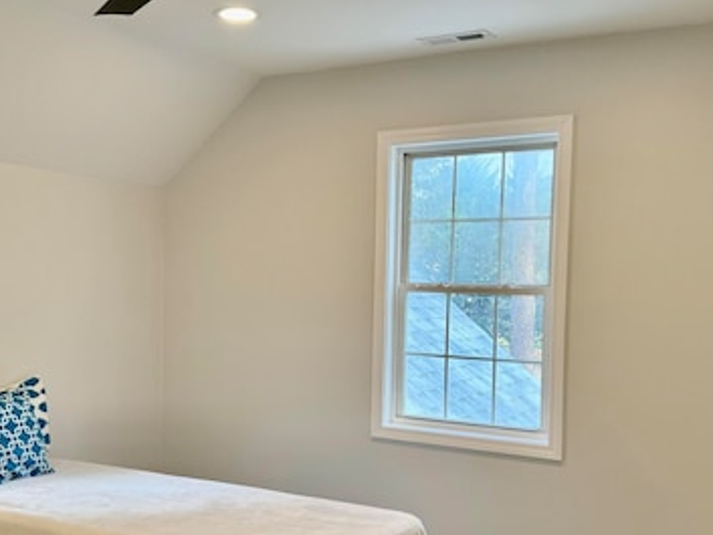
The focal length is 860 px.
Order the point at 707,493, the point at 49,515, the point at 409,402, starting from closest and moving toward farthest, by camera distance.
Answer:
the point at 49,515 < the point at 707,493 < the point at 409,402

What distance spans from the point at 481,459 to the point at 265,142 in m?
1.97

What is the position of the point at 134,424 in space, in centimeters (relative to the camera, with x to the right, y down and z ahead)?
(-123, 87, 460)

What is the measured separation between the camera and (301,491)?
442 centimetres

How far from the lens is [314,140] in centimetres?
444

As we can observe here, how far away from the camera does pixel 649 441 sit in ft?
12.1

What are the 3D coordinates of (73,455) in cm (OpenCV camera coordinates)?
(-143, 95, 417)

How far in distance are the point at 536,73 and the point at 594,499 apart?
188cm

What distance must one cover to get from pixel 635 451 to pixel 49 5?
9.75 feet

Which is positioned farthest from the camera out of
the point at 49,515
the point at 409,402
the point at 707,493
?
the point at 409,402

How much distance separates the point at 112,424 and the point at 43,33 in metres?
2.09

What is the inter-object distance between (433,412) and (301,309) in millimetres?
855

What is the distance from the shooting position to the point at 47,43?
3411 mm

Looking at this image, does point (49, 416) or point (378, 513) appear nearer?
point (378, 513)

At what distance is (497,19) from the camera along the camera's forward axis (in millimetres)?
3587

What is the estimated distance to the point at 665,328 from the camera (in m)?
3.68

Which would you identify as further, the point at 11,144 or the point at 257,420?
the point at 257,420

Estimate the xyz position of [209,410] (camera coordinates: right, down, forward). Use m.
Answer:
(-0.82, 0.80, 4.70)

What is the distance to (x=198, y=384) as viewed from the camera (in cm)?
473

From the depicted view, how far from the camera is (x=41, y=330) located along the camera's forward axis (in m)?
4.03

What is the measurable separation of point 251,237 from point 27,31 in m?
1.68

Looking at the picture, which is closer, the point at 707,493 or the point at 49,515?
the point at 49,515

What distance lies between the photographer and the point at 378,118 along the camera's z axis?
428 centimetres
